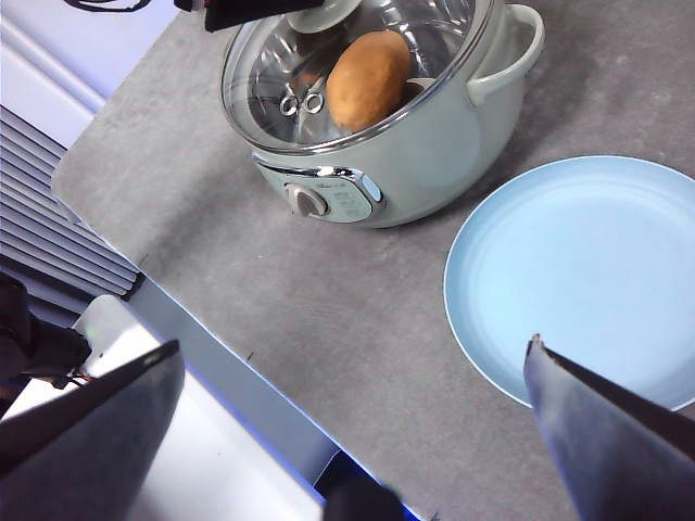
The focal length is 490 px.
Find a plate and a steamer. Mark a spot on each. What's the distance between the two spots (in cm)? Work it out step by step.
Plate: at (586, 272), depth ≈ 36.6 cm
Steamer: at (413, 152), depth ≈ 35.6 cm
Offset across the image ≈ 15.7 cm
Depth offset = 36.6 - 35.6 = 1.0 cm
Distance = √(offset across the image² + depth offset²) = √(15.7² + 1.0²) = 15.7 cm
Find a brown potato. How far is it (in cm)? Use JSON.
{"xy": [369, 79], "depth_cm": 41.3}
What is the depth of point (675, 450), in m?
0.081
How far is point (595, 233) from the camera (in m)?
0.374
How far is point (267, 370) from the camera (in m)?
0.456
